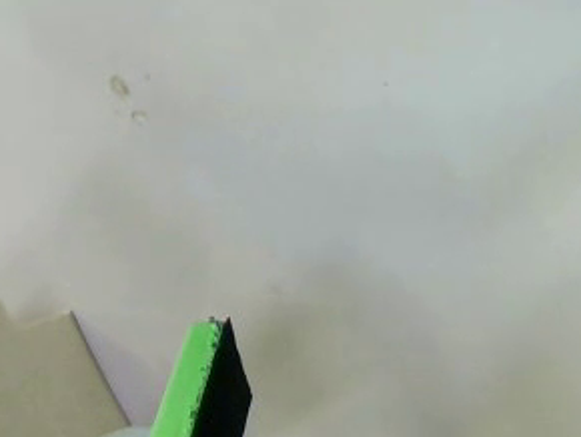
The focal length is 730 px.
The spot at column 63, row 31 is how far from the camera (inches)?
10.8
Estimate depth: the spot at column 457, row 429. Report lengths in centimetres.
23.4
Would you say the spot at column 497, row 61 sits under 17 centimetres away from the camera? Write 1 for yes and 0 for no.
0
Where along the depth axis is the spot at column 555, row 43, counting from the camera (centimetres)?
22.0
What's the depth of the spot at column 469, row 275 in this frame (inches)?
9.1
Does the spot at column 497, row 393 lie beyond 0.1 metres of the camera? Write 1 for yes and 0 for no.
1
